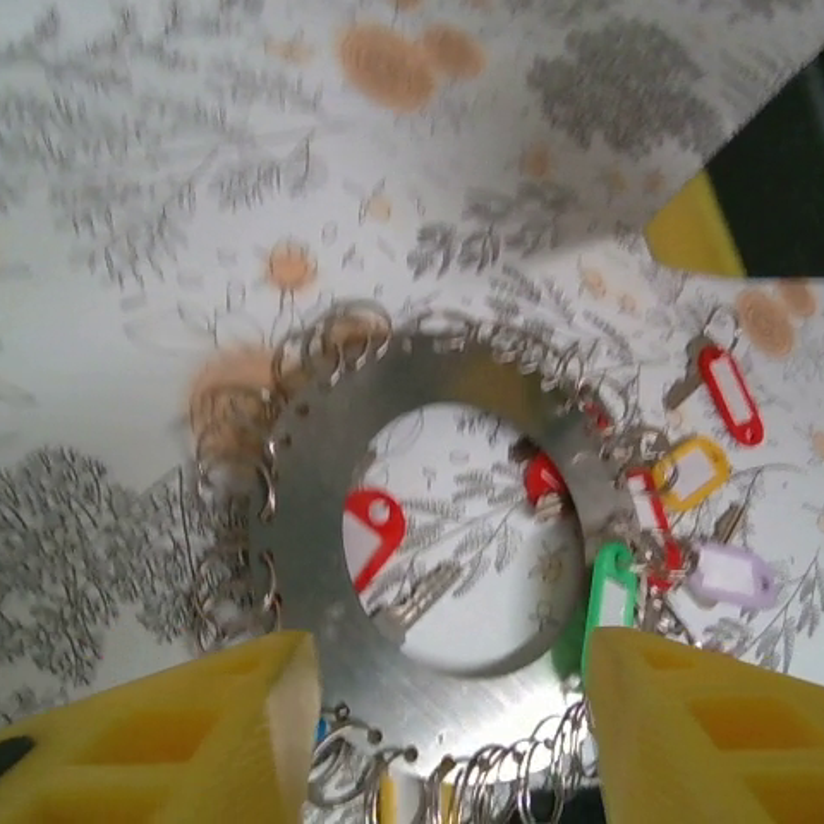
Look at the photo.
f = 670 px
Q1. Ignoring the half of the frame that the lilac tag seen at (730, 574) is missing from, which half remains to look at, right or left?
A1. Right

Q2. Relative to the lilac tag seen at (730, 574), is a leftward gripper move in the camera view a move toward or away from it?
A2. Away from

